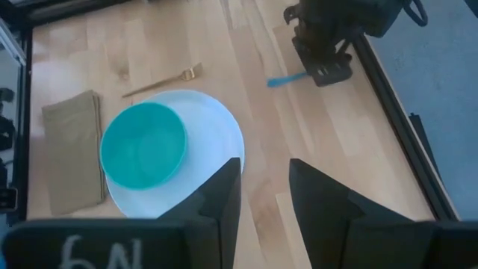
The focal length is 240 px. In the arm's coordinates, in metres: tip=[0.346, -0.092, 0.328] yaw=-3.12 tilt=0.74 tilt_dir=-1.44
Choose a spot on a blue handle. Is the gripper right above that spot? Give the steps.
Blue handle: pixel (278, 81)
Spot straight below the gripper: (262, 214)
Error right in the image ≈ 0.042 m
Error up in the image ≈ 0.259 m
Image right, in the arm's axes = (cos(yaw), sin(yaw)) = (cos(-3.12), sin(-3.12)) = (-1.000, -0.022)
Image up, in the arm's axes = (-sin(yaw), cos(yaw)) = (0.022, -1.000)
Move = error right × image right + error up × image up = 0.042 × (-1.000, -0.022) + 0.259 × (0.022, -1.000) = (-0.036, -0.260) m
Target = tip + move = (0.346, -0.092) + (-0.036, -0.260) = (0.310, -0.352) m
Distance to move = √((-0.036)² + (-0.260)²) = 0.262 m
Lined up (within 0.02 m)? 0.262 ≥ 0.02, so no
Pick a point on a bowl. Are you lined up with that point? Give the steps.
Bowl: pixel (145, 137)
Spot straight below the gripper: (262, 214)
Error right in the image ≈ -0.220 m
Error up in the image ≈ 0.140 m
Image right, in the arm's axes = (cos(yaw), sin(yaw)) = (cos(-3.12), sin(-3.12)) = (-1.000, -0.022)
Image up, in the arm's axes = (-sin(yaw), cos(yaw)) = (0.022, -1.000)
Move = error right × image right + error up × image up = -0.220 × (-1.000, -0.022) + 0.140 × (0.022, -1.000) = (0.223, -0.135) m
Target = tip + move = (0.346, -0.092) + (0.223, -0.135) = (0.569, -0.227) m
Distance to move = √(0.223² + (-0.135)²) = 0.261 m
Lined up (within 0.02 m)? 0.261 ≥ 0.02, so no
